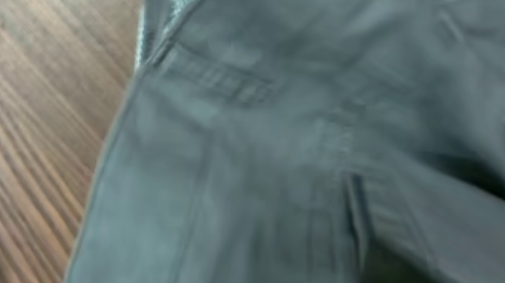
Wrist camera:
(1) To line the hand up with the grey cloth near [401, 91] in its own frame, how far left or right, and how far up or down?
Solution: You'd move 10.2 cm to the right and 3.2 cm down.
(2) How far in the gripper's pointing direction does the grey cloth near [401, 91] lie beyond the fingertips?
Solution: Approximately 13.6 cm.
